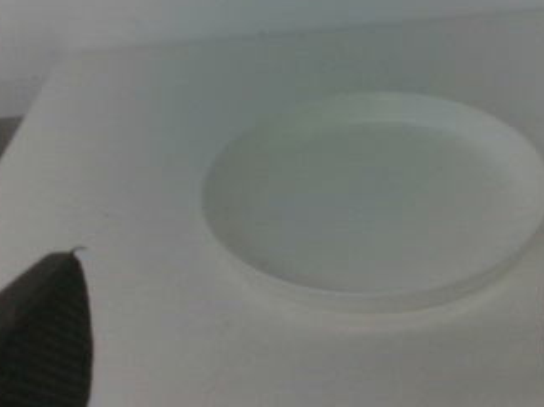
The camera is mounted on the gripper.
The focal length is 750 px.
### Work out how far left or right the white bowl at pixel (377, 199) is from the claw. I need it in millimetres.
Best guess: 41 mm to the right.

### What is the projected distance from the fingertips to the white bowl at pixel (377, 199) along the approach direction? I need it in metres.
Looks like 0.263 m.

